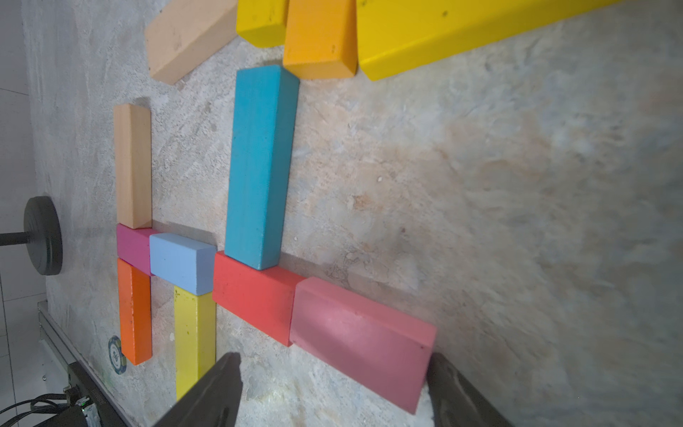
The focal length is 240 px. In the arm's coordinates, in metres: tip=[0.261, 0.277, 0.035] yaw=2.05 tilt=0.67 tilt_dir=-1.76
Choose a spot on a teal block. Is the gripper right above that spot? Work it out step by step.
Teal block: pixel (260, 165)
Going straight down, the gripper lands at: (341, 352)
Offset right in the picture ≈ -0.043 m
Offset up in the picture ≈ 0.075 m
Picture right, in the arm's axes = (cos(yaw), sin(yaw)) = (cos(2.05), sin(2.05)) = (-0.461, 0.887)
Picture up, in the arm's axes = (-sin(yaw), cos(yaw)) = (-0.887, -0.461)
Move = offset right * picture right + offset up * picture up = -0.043 * (-0.461, 0.887) + 0.075 * (-0.887, -0.461) = (-0.047, -0.073) m
New position = tip + move = (0.261, 0.277) + (-0.047, -0.073) = (0.214, 0.204) m
Distance to move = sqrt((-0.047)^2 + (-0.073)^2) = 0.087 m
Lined up (within 0.02 m)? 0.087 >= 0.02, so no
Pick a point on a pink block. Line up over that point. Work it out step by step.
Pink block: pixel (360, 343)
Going straight down, the gripper lands at: (341, 352)
Offset right in the picture ≈ 0.009 m
Offset up in the picture ≈ 0.006 m
Picture right, in the arm's axes = (cos(yaw), sin(yaw)) = (cos(2.05), sin(2.05)) = (-0.461, 0.887)
Picture up, in the arm's axes = (-sin(yaw), cos(yaw)) = (-0.887, -0.461)
Move = offset right * picture right + offset up * picture up = 0.009 * (-0.461, 0.887) + 0.006 * (-0.887, -0.461) = (-0.009, 0.005) m
New position = tip + move = (0.261, 0.277) + (-0.009, 0.005) = (0.252, 0.282) m
Distance to move = sqrt((-0.009)^2 + 0.005^2) = 0.010 m
Lined up to begin with (within 0.02 m)? 0.010 < 0.02, so yes
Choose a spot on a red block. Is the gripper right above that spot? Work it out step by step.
Red block: pixel (255, 296)
Going straight down, the gripper lands at: (341, 352)
Offset right in the picture ≈ -0.050 m
Offset up in the picture ≈ 0.014 m
Picture right, in the arm's axes = (cos(yaw), sin(yaw)) = (cos(2.05), sin(2.05)) = (-0.461, 0.887)
Picture up, in the arm's axes = (-sin(yaw), cos(yaw)) = (-0.887, -0.461)
Move = offset right * picture right + offset up * picture up = -0.050 * (-0.461, 0.887) + 0.014 * (-0.887, -0.461) = (0.011, -0.051) m
New position = tip + move = (0.261, 0.277) + (0.011, -0.051) = (0.272, 0.226) m
Distance to move = sqrt(0.011^2 + (-0.051)^2) = 0.052 m
Lined up (within 0.02 m)? 0.052 >= 0.02, so no
